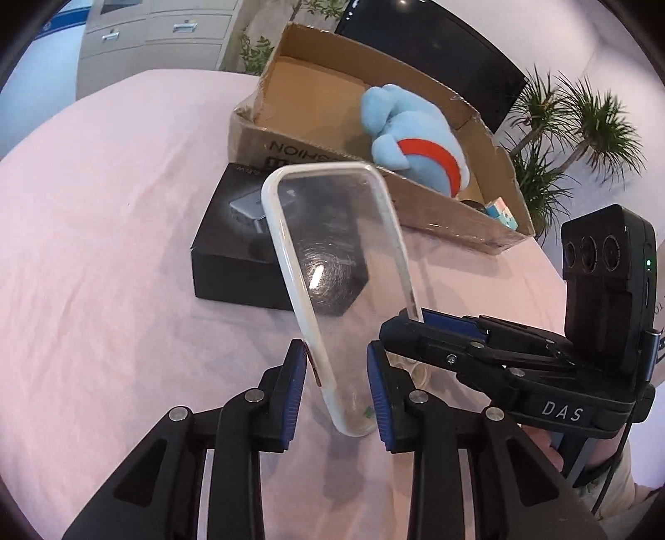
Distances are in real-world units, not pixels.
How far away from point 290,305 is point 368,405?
75 mm

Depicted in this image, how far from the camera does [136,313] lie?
4.57 inches

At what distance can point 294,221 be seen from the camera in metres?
0.120

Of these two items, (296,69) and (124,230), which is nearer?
(124,230)

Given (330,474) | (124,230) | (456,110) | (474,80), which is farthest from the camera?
(474,80)

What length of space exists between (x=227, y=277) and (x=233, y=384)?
0.186ft

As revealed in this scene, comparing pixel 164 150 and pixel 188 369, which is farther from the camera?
pixel 164 150

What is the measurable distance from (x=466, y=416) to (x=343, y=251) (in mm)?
95

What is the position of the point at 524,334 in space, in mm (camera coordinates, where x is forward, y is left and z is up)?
(124, -120, -35)

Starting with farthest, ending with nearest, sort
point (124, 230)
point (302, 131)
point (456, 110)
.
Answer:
point (456, 110)
point (302, 131)
point (124, 230)

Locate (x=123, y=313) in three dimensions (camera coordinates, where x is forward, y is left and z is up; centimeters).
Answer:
(11.2, 12.4, -2.1)

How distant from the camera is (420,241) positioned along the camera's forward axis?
27.6 cm

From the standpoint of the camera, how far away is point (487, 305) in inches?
10.11

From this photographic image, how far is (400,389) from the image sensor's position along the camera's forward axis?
8.2cm

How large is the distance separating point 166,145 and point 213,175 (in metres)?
0.099

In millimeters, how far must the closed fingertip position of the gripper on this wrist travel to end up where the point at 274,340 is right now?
37

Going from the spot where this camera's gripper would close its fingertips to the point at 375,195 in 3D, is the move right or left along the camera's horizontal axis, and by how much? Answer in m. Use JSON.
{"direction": "right", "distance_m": 0.025}

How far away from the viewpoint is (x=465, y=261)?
0.966 ft

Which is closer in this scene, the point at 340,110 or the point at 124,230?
the point at 124,230

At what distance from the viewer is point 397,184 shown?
0.202m

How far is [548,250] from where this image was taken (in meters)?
1.350

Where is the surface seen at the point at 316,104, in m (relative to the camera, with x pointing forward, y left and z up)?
(0.297, 0.022, 0.244)

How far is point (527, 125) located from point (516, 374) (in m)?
1.729

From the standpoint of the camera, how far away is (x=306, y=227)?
122mm

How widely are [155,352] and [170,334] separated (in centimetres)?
1.4

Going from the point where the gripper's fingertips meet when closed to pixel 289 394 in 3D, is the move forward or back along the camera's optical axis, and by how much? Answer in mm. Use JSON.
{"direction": "back", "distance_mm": 50}

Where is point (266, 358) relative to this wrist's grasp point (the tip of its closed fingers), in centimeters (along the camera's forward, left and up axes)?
(0.5, 3.7, -1.0)
